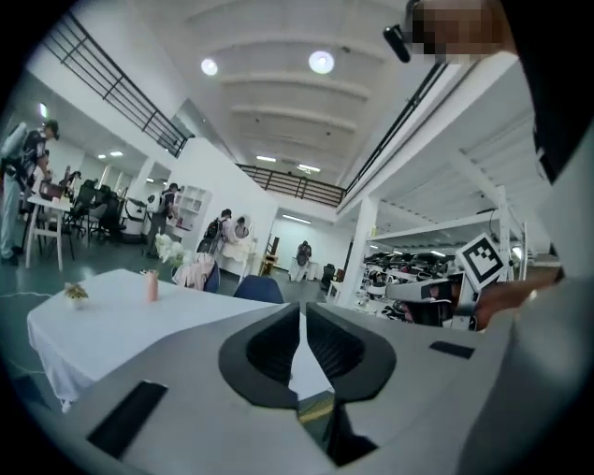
Q: What's the depth to the surface at x=349, y=122?
[A] 4.29 metres
[B] 2.01 metres
[C] 0.94 metres
A: [A] 4.29 metres
Q: Depth of the surface at x=225, y=208 from the viewer?
[A] 1.58 metres
[B] 3.33 metres
A: [B] 3.33 metres
Q: The surface at x=339, y=287 is how far from the camera?
[A] 6.22 metres
[B] 22.01 metres
[C] 3.30 metres
[D] 11.70 metres
A: [C] 3.30 metres
